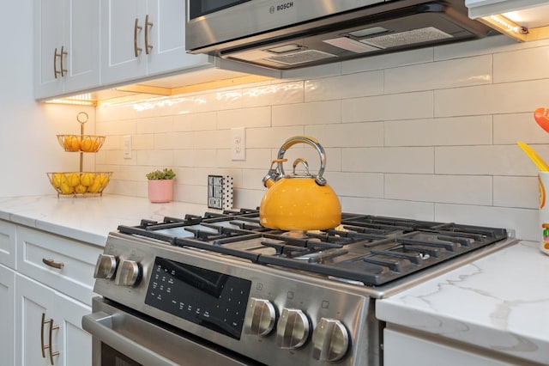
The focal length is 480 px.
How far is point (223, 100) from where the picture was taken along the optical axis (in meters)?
1.95

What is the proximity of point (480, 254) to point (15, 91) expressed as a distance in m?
2.35

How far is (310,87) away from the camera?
5.35 feet

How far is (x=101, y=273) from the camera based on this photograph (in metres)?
1.22

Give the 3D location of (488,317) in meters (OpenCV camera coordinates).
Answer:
(0.28, 0.17, 0.63)

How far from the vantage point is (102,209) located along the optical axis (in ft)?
6.40

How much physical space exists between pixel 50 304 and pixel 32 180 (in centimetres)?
111

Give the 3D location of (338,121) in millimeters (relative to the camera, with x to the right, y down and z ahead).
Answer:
(206, -198, 1563)

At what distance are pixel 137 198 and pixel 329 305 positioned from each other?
1.84m

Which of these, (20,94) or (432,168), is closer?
(432,168)

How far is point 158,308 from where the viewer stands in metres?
1.05

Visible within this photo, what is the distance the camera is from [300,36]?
1254 mm

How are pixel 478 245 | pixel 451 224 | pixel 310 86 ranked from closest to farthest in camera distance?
pixel 478 245 → pixel 451 224 → pixel 310 86

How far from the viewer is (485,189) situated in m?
1.26

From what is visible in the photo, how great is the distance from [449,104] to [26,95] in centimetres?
213

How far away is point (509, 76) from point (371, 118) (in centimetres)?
40

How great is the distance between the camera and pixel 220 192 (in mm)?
1869

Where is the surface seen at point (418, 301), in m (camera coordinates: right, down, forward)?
(0.21, 0.17, 0.70)

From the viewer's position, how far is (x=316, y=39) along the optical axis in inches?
50.4

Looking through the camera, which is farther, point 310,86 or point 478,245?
point 310,86

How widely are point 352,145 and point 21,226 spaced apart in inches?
50.0

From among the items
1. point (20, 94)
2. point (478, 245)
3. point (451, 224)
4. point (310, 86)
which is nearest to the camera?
point (478, 245)

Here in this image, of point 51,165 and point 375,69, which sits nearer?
point 375,69
